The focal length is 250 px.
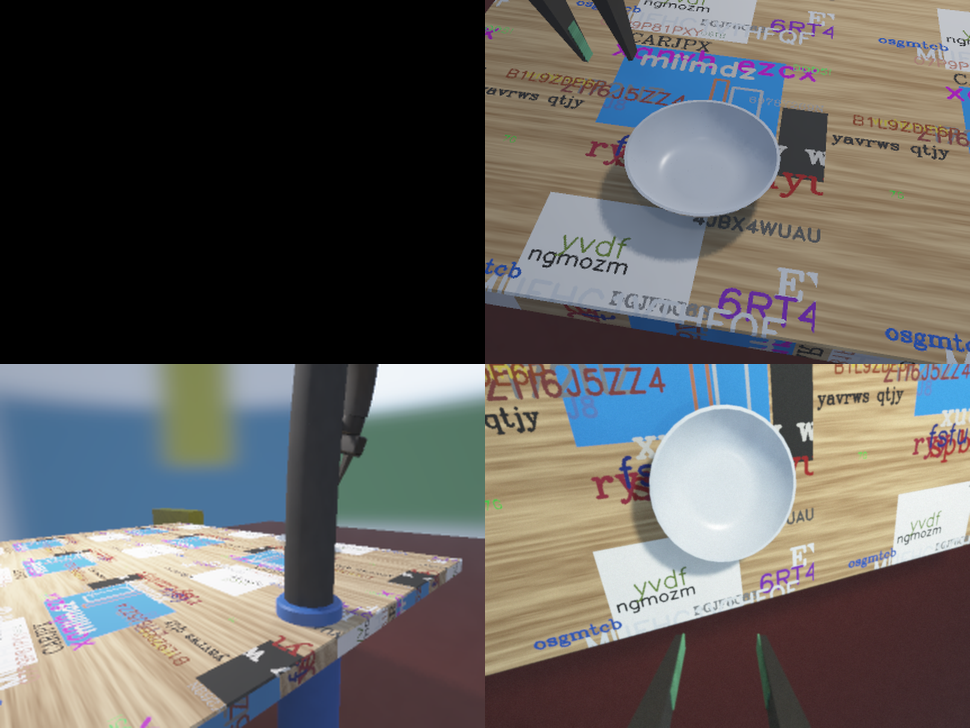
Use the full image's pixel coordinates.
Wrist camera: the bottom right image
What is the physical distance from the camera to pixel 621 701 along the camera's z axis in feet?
3.330

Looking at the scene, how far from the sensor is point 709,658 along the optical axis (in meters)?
1.084

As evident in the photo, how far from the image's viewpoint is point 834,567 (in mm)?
354

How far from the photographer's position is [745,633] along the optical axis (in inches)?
43.45

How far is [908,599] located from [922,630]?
0.293 metres

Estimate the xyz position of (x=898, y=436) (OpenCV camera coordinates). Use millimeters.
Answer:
(223, -143, 326)

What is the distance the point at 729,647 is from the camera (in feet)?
3.608

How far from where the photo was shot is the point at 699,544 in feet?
0.858

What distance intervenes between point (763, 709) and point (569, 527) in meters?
1.375

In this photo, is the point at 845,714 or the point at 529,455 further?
the point at 845,714

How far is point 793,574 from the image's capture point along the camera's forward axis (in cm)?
33.8

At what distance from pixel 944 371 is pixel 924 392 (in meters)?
0.037

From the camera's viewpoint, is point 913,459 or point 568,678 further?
point 568,678

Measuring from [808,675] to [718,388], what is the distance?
1403mm

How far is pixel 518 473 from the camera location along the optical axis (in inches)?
8.64

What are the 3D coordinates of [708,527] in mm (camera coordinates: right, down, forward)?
(-21, -21, 276)

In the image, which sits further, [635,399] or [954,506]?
[954,506]

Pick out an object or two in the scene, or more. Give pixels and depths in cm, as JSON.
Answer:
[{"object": "bowl", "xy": [722, 483], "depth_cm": 27.1}]
